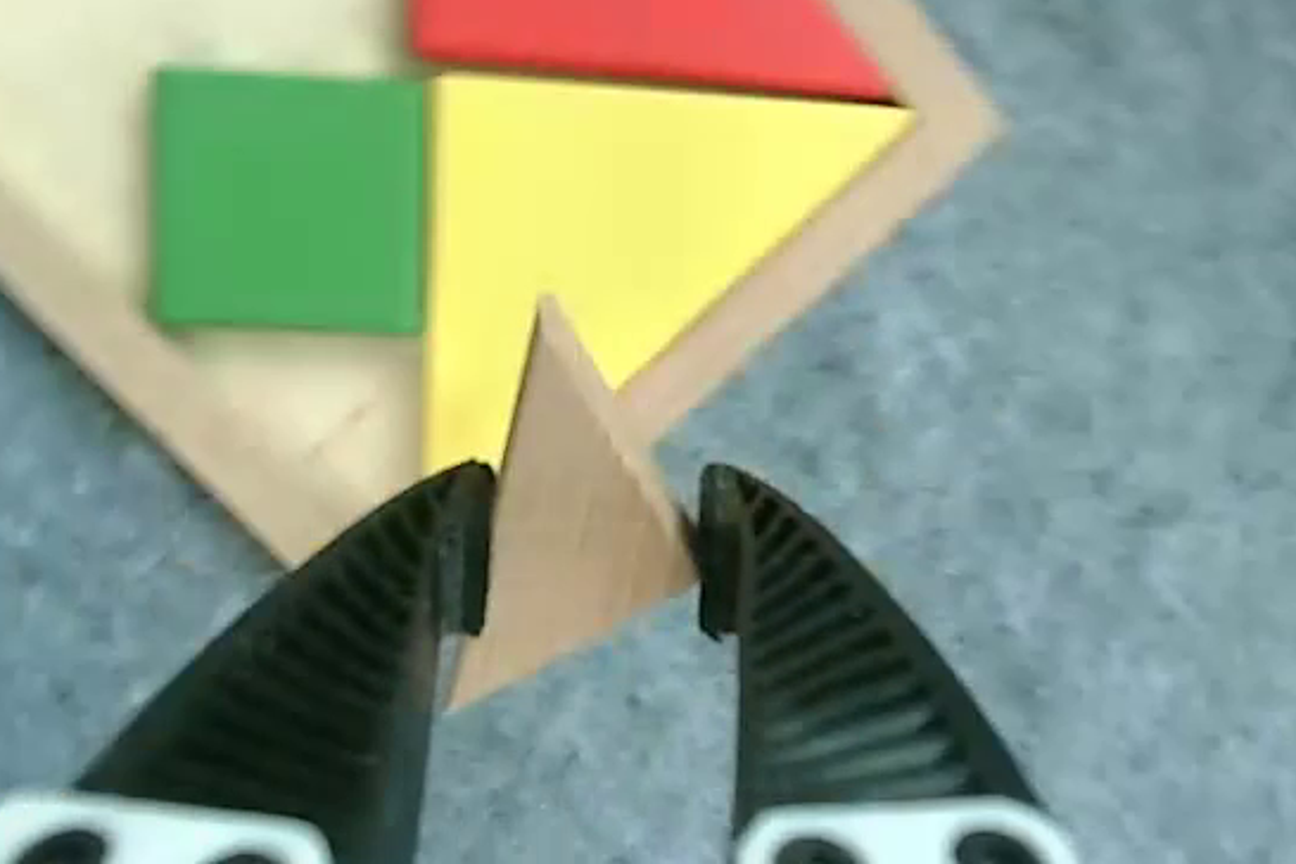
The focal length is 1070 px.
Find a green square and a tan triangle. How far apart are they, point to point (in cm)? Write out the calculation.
Green square: pixel (286, 176), depth ~ 14.1 cm
Tan triangle: pixel (592, 549), depth ~ 11.4 cm
Offset across the image ~ 5.9 cm
Depth offset = 14.1 - 11.4 = 2.7 cm
Total distance = sqrt(offset across the image**2 + depth offset**2) = sqrt(5.9**2 + 2.7**2) = 6.5 cm
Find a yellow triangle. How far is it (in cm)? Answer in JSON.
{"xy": [618, 200], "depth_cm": 14.9}
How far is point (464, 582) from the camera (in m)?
0.11
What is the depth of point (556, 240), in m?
0.15
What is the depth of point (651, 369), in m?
0.15
